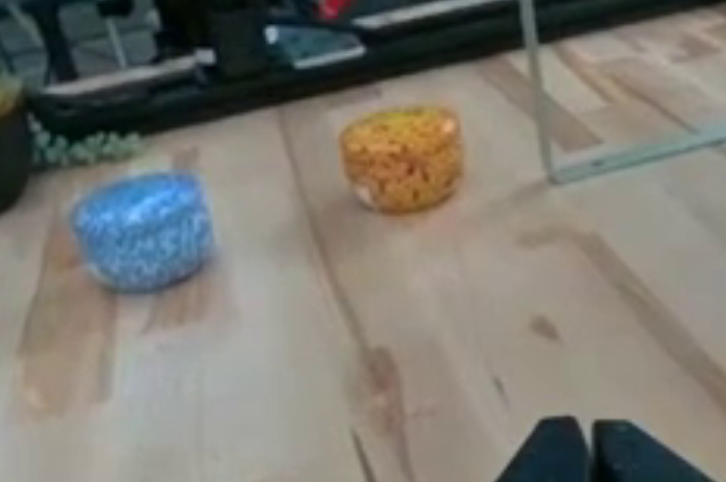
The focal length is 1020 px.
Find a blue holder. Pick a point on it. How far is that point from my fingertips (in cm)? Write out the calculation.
Where the fingertips would meet: at (608, 476), depth ≈ 10.9 cm
Blue holder: at (142, 217), depth ≈ 46.5 cm
Ahead = object depth - fingertip depth = 46.5 - 10.9 = 35.6 cm
Right of the fingertips ≈ -17.9 cm
Down from the fingertips ≈ -5.8 cm
Distance = √(ahead² + right² + down²) = √(35.6² + (-17.9)² + (-5.8)²) = 40.3 cm
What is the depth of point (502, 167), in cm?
55.6
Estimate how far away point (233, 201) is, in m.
0.569
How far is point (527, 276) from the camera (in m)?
0.446
